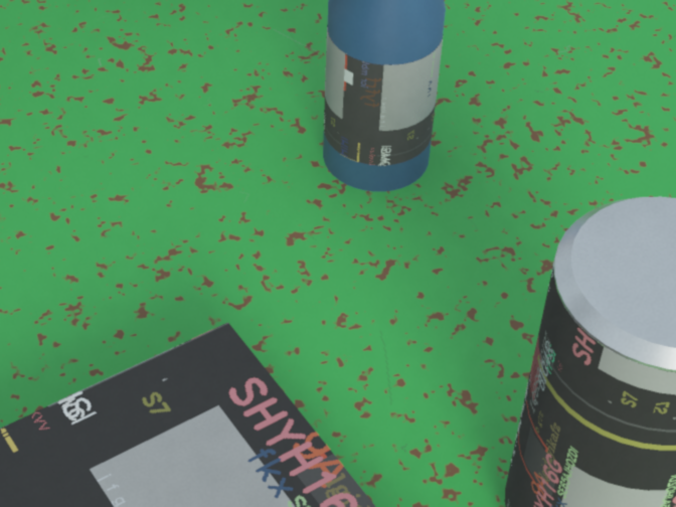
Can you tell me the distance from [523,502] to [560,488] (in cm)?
2.7

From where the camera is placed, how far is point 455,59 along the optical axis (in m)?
0.632

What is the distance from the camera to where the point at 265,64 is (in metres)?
0.624

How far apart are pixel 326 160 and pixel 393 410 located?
0.432 ft

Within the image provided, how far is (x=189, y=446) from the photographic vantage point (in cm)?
44.6

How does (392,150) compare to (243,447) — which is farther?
(392,150)

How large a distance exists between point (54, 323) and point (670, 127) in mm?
283

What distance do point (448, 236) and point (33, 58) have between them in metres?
0.212

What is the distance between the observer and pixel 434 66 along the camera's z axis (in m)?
0.534

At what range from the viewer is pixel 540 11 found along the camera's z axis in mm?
661

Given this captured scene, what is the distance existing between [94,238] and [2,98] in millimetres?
99

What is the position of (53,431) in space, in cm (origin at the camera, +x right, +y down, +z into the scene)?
(-9.3, 5.8, 44.9)

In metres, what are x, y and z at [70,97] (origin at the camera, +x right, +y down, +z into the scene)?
(-0.118, -0.069, 0.604)

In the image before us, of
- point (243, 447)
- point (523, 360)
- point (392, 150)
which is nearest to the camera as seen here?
point (243, 447)

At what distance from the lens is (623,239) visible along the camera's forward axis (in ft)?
1.250

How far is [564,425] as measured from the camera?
1.285 feet

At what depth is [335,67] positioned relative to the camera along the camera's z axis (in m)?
0.534

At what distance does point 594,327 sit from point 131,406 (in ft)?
0.558

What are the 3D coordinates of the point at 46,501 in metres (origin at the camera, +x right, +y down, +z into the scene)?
(-0.092, 0.078, 0.430)

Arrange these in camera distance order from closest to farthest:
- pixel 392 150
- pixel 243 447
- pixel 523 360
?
1. pixel 243 447
2. pixel 523 360
3. pixel 392 150

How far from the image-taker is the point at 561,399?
0.388 meters

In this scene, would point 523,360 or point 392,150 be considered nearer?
point 523,360
